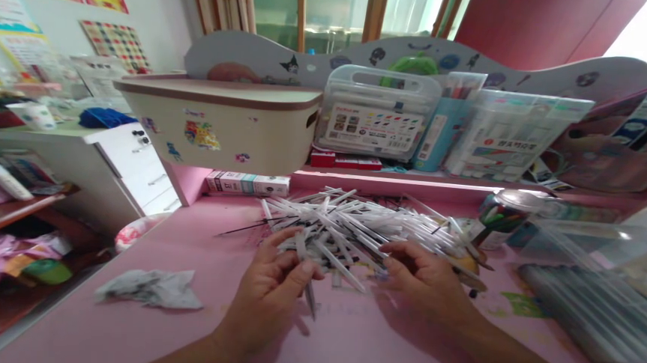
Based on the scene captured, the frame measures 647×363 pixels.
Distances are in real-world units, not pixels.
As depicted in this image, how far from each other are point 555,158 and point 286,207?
46.6 cm

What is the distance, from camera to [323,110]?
35.7cm

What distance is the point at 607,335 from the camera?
248 mm

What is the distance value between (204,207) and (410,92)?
1.514 ft

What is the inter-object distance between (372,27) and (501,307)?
260.6 centimetres

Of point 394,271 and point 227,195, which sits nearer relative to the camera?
point 394,271

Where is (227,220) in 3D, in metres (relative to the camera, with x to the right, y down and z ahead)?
(-0.181, 0.099, 0.440)

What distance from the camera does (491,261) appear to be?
1.252 feet

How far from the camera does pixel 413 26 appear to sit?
270.2cm

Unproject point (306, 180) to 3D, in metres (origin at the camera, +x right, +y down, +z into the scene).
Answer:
(-0.040, -0.001, 0.550)

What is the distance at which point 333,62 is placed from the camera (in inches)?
14.93

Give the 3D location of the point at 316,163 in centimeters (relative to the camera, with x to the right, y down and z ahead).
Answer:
(-1.1, -3.9, 37.7)

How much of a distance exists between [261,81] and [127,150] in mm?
706

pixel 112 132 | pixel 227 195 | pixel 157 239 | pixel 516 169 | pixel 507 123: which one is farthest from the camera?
pixel 112 132

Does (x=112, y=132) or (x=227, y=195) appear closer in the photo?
(x=227, y=195)

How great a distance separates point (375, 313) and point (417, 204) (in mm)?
309

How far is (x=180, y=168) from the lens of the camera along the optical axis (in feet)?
1.40

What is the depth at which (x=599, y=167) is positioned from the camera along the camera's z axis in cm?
32.9

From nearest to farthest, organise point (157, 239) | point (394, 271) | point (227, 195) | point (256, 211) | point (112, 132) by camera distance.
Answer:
1. point (394, 271)
2. point (157, 239)
3. point (256, 211)
4. point (227, 195)
5. point (112, 132)

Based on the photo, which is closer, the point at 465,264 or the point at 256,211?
the point at 465,264

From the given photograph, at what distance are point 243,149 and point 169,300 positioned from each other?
256 millimetres

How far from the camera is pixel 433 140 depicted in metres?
0.36

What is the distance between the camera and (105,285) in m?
0.28
